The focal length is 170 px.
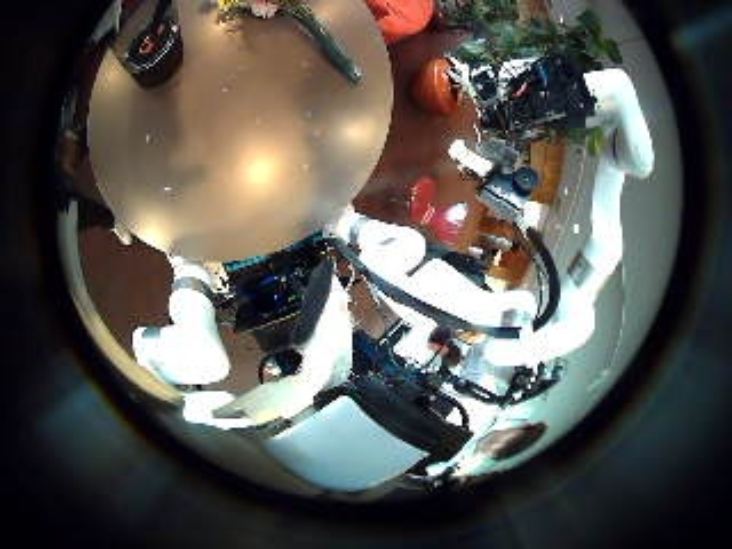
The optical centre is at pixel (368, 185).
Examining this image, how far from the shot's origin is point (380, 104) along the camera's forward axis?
1.812ft

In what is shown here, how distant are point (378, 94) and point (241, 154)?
17.63 inches

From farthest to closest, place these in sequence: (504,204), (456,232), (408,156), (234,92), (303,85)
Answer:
(408,156), (456,232), (303,85), (234,92), (504,204)

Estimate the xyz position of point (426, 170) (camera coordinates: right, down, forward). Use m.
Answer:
(0.811, -0.216, 2.357)

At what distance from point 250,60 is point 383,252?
1.633 ft

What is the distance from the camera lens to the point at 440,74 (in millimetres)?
1480

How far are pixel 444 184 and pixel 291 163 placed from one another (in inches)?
116.16

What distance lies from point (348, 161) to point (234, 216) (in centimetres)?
32.6

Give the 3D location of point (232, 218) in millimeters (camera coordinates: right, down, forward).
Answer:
(-288, 69, 301)

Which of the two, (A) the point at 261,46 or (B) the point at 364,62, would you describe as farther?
(B) the point at 364,62

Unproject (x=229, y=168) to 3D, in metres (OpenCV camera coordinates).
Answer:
(-0.279, -0.035, 0.287)

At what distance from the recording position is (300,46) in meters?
0.334

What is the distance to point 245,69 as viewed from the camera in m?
0.267

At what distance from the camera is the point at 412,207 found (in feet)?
4.871

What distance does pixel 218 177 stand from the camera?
0.273 m

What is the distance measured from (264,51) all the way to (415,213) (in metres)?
1.507

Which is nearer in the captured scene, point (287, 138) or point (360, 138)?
point (287, 138)

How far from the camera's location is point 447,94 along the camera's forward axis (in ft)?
5.151

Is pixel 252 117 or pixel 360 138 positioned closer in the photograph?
pixel 252 117

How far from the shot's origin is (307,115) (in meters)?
0.388

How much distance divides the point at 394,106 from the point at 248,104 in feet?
5.427

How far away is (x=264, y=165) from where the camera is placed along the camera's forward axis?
337 mm

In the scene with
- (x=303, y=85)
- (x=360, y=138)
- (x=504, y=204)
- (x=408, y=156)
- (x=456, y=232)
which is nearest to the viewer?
(x=504, y=204)
